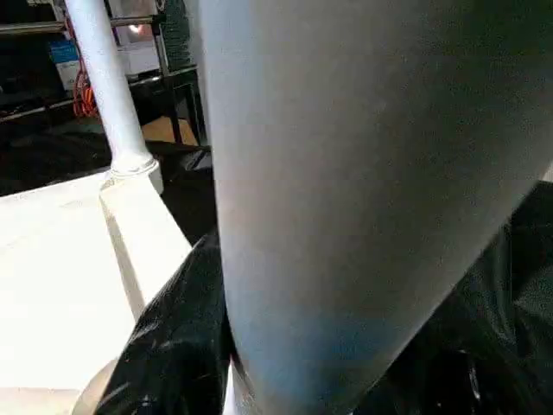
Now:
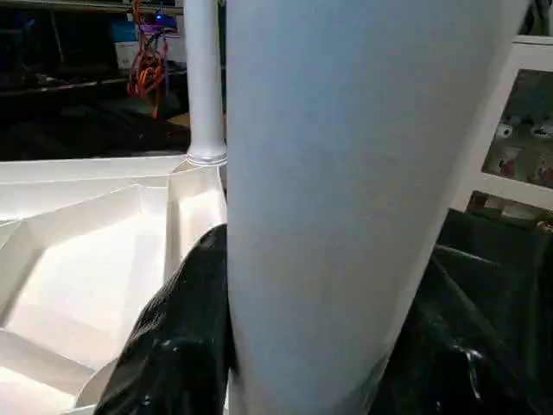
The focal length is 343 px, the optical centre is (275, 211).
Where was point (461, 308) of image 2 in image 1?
on the gripper
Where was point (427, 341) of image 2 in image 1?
on the gripper
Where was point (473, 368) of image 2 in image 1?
on the gripper
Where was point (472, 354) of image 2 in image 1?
on the gripper
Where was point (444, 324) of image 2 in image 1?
on the gripper
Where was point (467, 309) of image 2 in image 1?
on the gripper
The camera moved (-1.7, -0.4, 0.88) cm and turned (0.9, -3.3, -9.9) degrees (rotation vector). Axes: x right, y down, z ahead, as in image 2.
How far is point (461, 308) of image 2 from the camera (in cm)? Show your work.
In image 1: it moves with the camera, so can't triangulate
Depth by eye ≈ 6.6 cm
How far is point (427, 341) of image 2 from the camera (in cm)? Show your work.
In image 1: it moves with the camera, so can't triangulate
Depth by eye ≈ 6.3 cm
